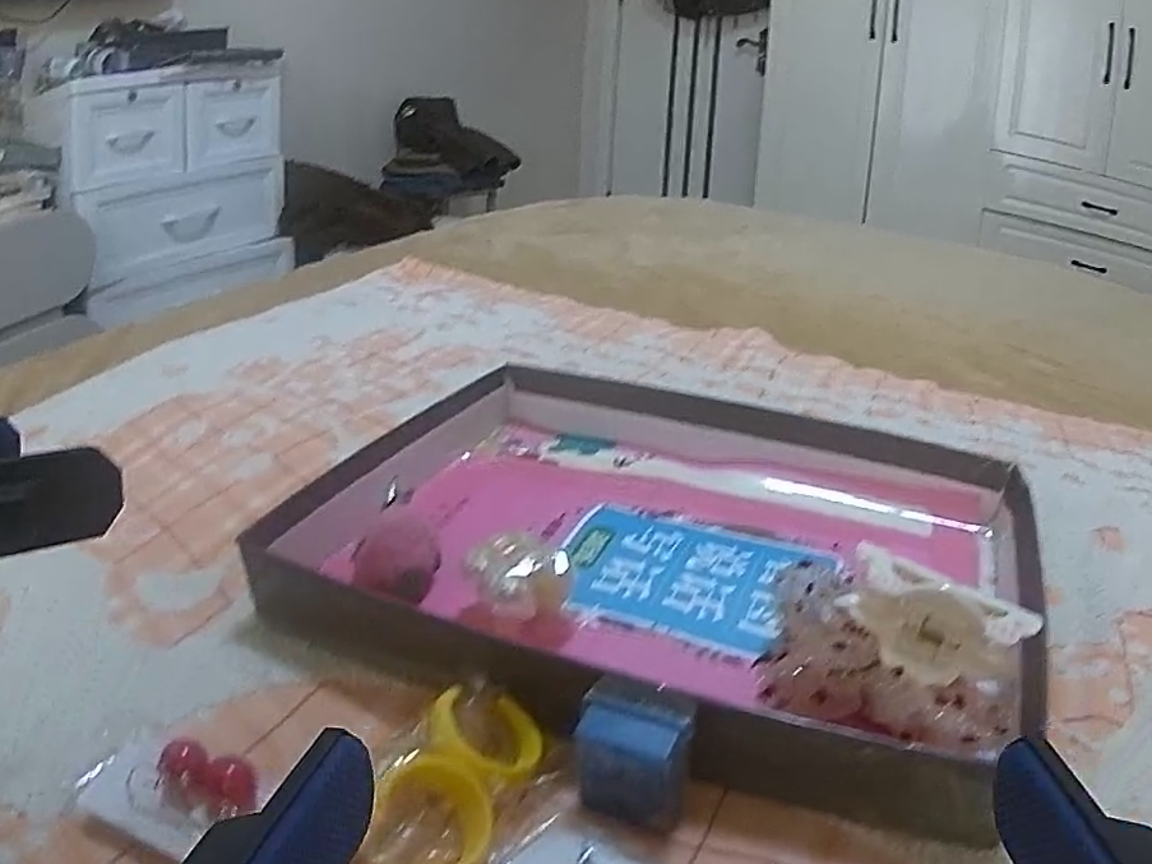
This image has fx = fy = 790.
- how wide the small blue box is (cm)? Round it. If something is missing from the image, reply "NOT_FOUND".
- ~3 cm.
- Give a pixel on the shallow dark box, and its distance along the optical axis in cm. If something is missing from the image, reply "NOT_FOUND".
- (462,640), 25 cm
